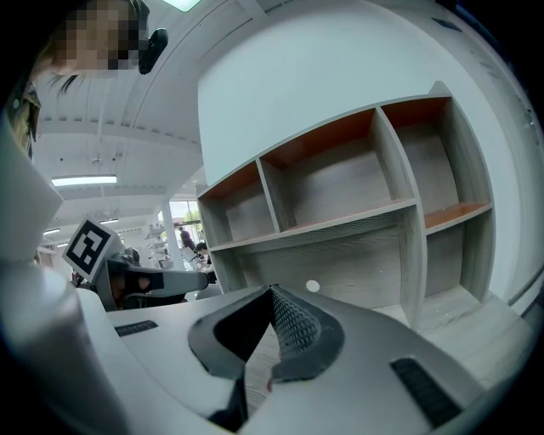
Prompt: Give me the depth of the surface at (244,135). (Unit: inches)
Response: 19.4 in

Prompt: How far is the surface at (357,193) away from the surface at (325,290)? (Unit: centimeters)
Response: 34.3 cm

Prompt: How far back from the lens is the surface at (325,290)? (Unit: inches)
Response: 16.0 in

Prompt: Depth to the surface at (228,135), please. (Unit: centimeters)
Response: 53.8 cm

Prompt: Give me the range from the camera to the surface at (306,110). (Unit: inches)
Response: 14.2 in

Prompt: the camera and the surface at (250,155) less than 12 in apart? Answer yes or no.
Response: no

